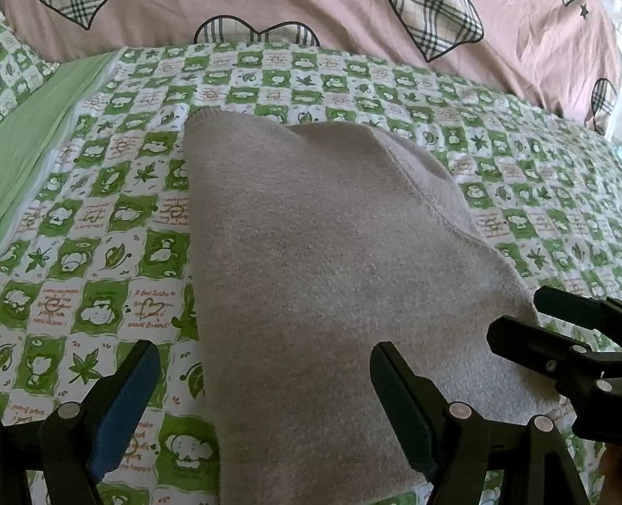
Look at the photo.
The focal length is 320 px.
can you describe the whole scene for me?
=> a greyish-beige piece of soft fabric, maybe a folded garment, is laid out on a green and white patterned sheet with little cartoon animals and leaves. behind it there's pink bedding with plaid hearts on it. black gripper fingers reach in from the bottom and right edges.
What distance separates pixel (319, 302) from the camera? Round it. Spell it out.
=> Sixteen centimetres.
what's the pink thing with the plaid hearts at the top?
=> it looks like a piece of bedding, probably a duvet or blanket.
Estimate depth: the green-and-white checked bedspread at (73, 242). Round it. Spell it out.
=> Twenty-two centimetres.
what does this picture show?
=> black robot gripper fingers over a plain greyish-beige cloth item lying on a patterned bed.
